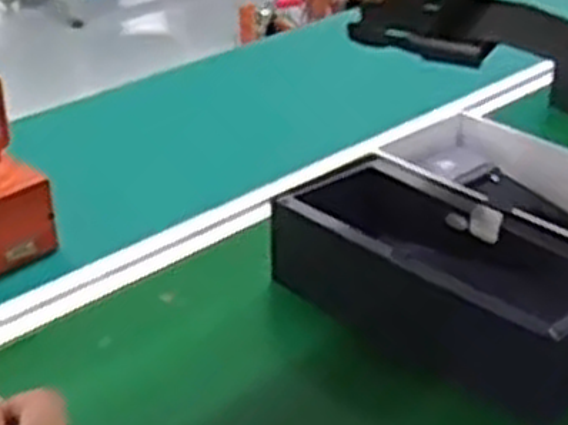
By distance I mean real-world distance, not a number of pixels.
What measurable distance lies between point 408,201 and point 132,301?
220 mm

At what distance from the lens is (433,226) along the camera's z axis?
80.0 centimetres

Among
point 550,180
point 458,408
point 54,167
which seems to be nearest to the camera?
point 458,408

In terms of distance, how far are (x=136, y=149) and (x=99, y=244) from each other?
0.13 m

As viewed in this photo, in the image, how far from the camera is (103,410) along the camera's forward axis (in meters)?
0.76

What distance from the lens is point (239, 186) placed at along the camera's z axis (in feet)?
4.39

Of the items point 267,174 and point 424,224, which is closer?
point 424,224

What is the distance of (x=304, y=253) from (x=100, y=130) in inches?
23.43

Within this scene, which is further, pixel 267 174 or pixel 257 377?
pixel 267 174

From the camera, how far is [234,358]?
78.7 centimetres

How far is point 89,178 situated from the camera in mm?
1327

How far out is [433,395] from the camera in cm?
75.9

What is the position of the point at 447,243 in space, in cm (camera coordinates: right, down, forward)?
(12.1, 2.3, 79.0)

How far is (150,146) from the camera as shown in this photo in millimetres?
1323

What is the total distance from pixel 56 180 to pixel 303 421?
643 mm

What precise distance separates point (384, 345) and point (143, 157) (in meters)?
0.64

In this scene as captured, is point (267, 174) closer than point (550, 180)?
No

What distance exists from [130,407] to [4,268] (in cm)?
14.8

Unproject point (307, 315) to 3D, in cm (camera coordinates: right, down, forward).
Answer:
(1.7, 7.6, 78.8)

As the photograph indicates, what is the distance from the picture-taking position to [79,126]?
4.294ft

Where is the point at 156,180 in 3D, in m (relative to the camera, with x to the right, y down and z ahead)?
(-0.158, -0.040, 1.336)

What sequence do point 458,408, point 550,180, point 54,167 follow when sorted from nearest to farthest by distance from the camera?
point 458,408 → point 550,180 → point 54,167

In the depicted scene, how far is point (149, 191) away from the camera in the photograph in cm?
134.1
